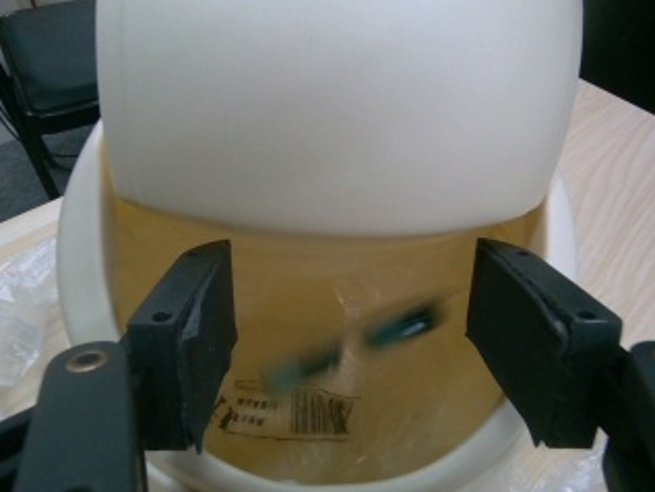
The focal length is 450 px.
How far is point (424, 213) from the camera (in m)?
0.069
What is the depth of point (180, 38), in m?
0.073
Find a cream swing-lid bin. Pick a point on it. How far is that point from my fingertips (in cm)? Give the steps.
Where the fingertips would meet: pixel (350, 269), depth ≈ 11.2 cm
Cream swing-lid bin: pixel (329, 131), depth ≈ 7.5 cm
Ahead = object depth − fingertip depth = 7.5 − 11.2 = -3.7 cm
Right of the fingertips ≈ -0.7 cm
Down from the fingertips ≈ -2.5 cm
Total distance = √(ahead² + right² + down²) = √((-3.7)² + (-0.7)² + (-2.5)²) = 4.5 cm
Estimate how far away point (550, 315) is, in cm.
7.2
